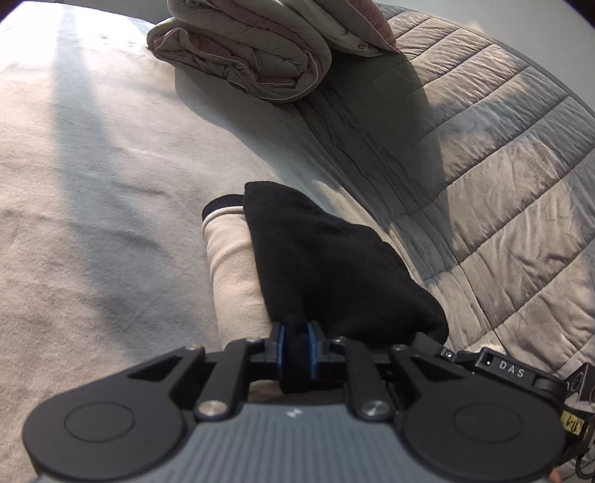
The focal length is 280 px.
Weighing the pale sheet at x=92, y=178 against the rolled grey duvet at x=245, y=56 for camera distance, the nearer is the pale sheet.
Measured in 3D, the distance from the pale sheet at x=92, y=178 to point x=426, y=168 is 58.2 centimetres.
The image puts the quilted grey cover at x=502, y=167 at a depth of 41.9 centimetres.
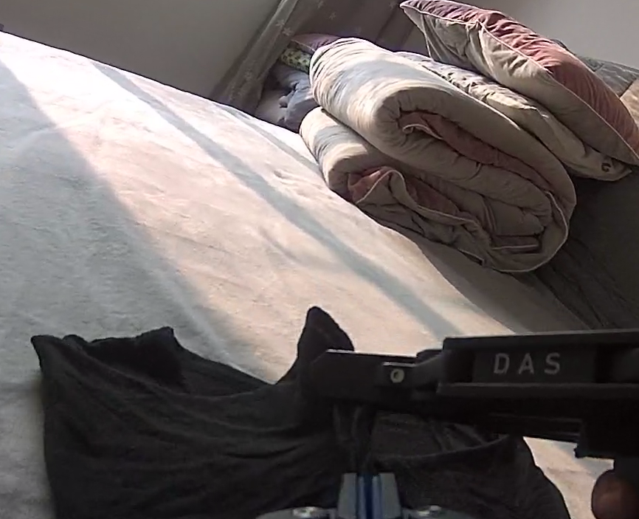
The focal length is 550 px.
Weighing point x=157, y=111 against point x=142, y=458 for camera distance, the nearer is point x=142, y=458.
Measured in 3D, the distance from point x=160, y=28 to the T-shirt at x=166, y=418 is 219.9 centimetres.
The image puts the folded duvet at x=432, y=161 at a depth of 94.6 centimetres.
